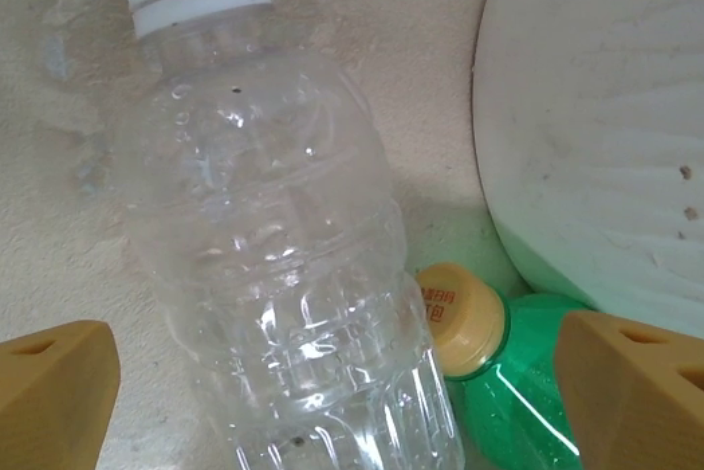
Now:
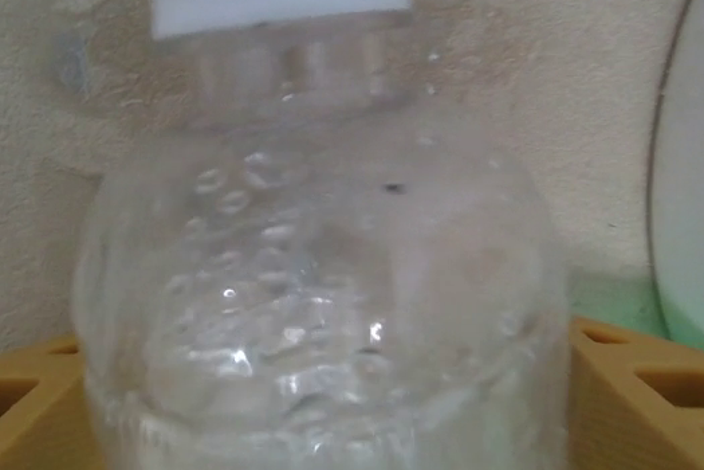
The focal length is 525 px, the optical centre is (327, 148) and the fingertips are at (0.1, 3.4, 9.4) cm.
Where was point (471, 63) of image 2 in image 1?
[328, 53]
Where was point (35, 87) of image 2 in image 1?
[31, 73]
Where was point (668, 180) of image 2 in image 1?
[482, 131]
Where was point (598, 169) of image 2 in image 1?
[433, 126]
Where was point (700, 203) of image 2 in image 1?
[500, 142]
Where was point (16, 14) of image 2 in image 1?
[18, 27]
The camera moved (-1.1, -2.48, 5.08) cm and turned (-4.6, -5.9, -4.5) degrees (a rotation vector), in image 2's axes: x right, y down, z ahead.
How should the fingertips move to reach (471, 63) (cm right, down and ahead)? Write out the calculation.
In image 1: (328, 53)
Lens distortion: small
With the camera's turn undone = (328, 53) rotated by (4.6, 5.9, 4.5) degrees = (392, 11)
Disparity in x = 392 - 471 = -79 px
Pixels from centre = 392 - 327 = 65 px
Depth = (focal length * move right - pixels from centre * move ahead) / disparity = (525 * (-1.1) - 65 * 5.08) / (-79) = (-577.5 - 330.2) / (-79) = -907.7 / (-79) = 11.5 cm
Right of the camera = (x - centre x) * depth / focal length = (471 - 327) * 11.5 / 525 = 3.2 cm
Down from the camera = (y - centre y) * depth / focal length = (63 - 148) * 11.5 / 525 = -1.9 cm
From the fingertips = (right, down, depth) - fingertips = (3.2, -1.9, 11.5) - (0.1, 3.4, 9.4) = (3.1, -5.3, 2.1) cm
Between the fingers? no
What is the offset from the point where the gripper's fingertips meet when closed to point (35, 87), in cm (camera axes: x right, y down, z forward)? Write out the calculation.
In image 1: (31, 73)
Lens distortion: small
With the camera's turn undone = (31, 73) rotated by (4.6, 5.9, 4.5) degrees = (103, 14)
Disparity in y = 14 - 87 = -73 px
Pixels from centre = 14 - 148 = -134 px
Depth = (focal length * move down - pixels from centre * move ahead) / disparity = (525 * (-2.48) - (-134) * 5.08) / (-73) = (-1302 - (-680.72)) / (-73) = -621.28 / (-73) = 8.5 cm
Right of the camera = (x - centre x) * depth / focal length = (35 - 327) * 8.5 / 525 = -4.7 cm
Down from the camera = (y - centre y) * depth / focal length = (87 - 148) * 8.5 / 525 = -1.0 cm
From the fingertips = (right, down, depth) - fingertips = (-4.7, -1.0, 8.5) - (0.1, 3.4, 9.4) = (-4.8, -4.4, -0.9) cm
Between the fingers? no
